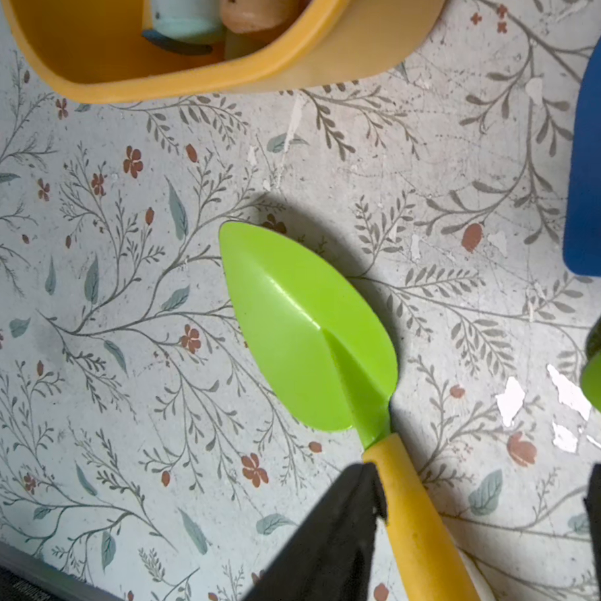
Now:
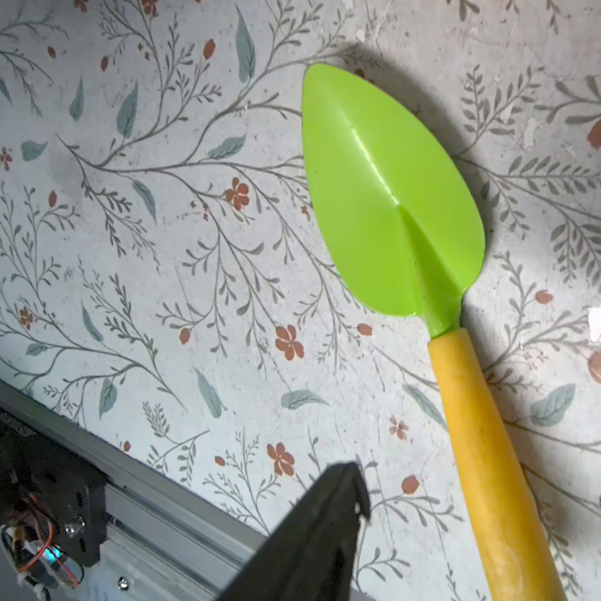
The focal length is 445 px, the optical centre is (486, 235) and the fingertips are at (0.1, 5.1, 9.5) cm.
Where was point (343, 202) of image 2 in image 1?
[271, 336]
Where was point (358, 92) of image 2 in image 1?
[265, 242]
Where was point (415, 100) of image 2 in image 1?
[318, 234]
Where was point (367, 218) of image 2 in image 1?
[296, 345]
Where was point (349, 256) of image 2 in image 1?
[286, 382]
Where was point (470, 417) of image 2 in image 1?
[404, 524]
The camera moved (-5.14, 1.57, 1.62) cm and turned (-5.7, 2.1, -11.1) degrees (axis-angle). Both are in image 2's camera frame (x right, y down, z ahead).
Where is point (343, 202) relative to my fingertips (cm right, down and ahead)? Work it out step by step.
Same point in image 1: (271, 336)
Lens distortion: small
Corrected for the turn = (271, 336) rotated by (5.7, -2.1, 11.1) degrees = (242, 247)
Parallax in x = 242 - 343 = -101 px
Pixels from centre = 242 - 486 = -244 px
Depth = (focal length × move right - pixels from centre × move ahead) / parallax = (445 × (-5.14) - (-244) × 1.62) / (-101) = (-2287.3 - (-395.28)) / (-101) = -1892.02 / (-101) = 18.7 cm
Right of the camera = (x - centre x) × depth / focal length = (343 - 486) × 18.7 / 445 = -6.0 cm
Down from the camera = (y - centre y) × depth / focal length = (202 - 235) × 18.7 / 445 = -1.4 cm
From the fingertips = (right, down, depth) - fingertips = (-6.0, -1.4, 18.7) - (0.1, 5.1, 9.5) = (-6.1, -6.5, 9.2) cm
Is that point where the fingertips would close? no
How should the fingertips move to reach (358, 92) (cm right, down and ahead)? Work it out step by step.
Same point in image 1: (265, 242)
Lens distortion: small
Corrected for the turn = (265, 242) rotated by (5.7, -2.1, 11.1) degrees = (250, 152)
Parallax in x = 250 - 358 = -108 px
Pixels from centre = 250 - 486 = -236 px
Depth = (focal length × move right - pixels from centre × move ahead) / parallax = (445 × (-5.14) - (-236) × 1.62) / (-108) = (-2287.3 - (-382.32)) / (-108) = -1904.98 / (-108) = 17.6 cm
Right of the camera ≈ -5.1 cm
Down from the camera ≈ -5.3 cm
From the fingertips = (right, down, depth) - fingertips = (-5.1, -5.3, 17.6) - (0.1, 5.1, 9.5) = (-5.2, -10.4, 8.1) cm
Is that point where the fingertips would close? no
